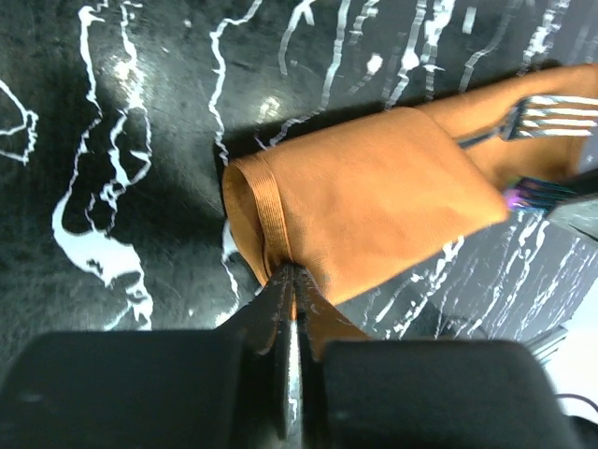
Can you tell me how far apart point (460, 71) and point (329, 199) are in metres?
0.103

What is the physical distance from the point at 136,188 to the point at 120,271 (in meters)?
0.030

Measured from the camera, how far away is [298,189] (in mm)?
126

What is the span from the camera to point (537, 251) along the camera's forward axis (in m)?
0.373

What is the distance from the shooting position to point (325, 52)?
0.129 metres

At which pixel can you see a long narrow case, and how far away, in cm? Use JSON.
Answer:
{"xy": [369, 201], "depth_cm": 14.6}

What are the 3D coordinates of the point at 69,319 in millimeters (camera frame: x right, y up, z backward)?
(-75, -30, -118)

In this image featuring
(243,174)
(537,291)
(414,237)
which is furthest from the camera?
(537,291)

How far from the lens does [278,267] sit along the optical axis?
0.446ft

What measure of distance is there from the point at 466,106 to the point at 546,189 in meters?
0.095

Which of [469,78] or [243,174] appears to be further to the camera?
[469,78]

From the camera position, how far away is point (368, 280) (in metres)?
0.159

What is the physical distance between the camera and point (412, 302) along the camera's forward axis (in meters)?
0.256

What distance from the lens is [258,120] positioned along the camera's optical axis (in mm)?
126

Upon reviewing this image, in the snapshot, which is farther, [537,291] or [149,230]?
[537,291]

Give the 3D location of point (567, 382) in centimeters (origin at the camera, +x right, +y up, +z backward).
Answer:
(53.9, -31.1, -72.7)

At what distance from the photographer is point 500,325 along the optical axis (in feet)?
1.367

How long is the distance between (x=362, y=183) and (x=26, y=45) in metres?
0.107
